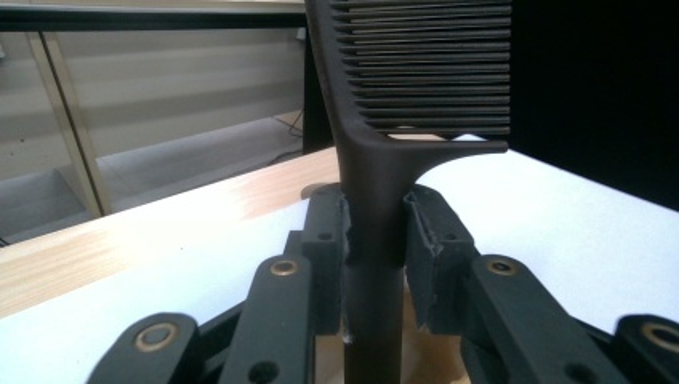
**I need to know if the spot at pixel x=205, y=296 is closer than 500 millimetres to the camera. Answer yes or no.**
Yes

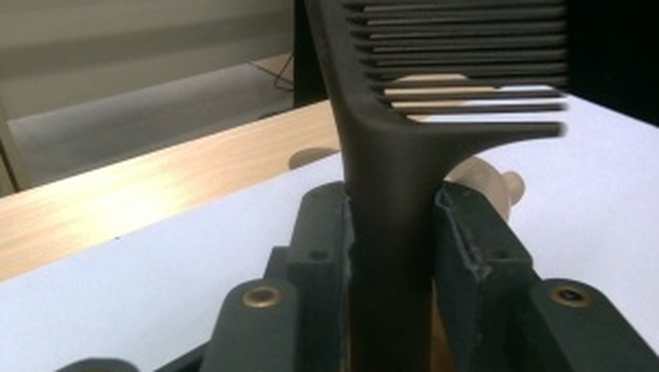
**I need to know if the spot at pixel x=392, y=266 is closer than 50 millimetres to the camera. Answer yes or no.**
No

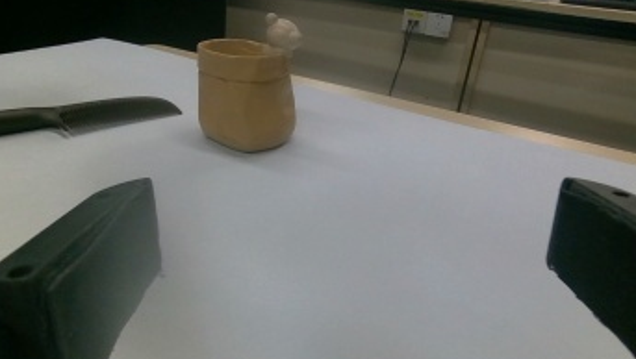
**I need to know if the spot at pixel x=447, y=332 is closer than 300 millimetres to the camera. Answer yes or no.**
Yes

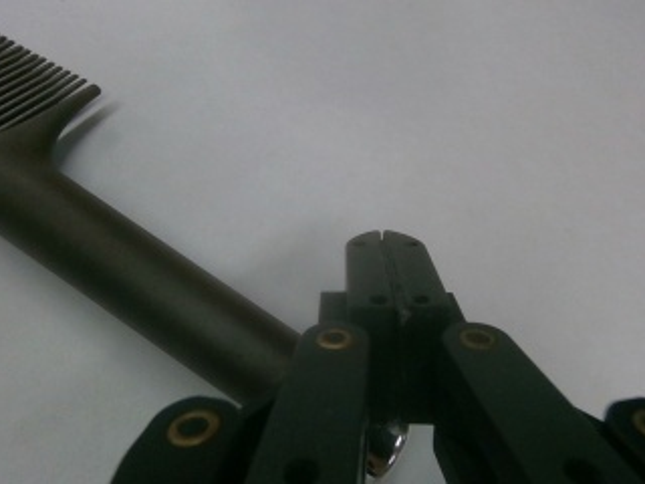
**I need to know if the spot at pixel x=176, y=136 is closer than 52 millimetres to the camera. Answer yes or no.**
No

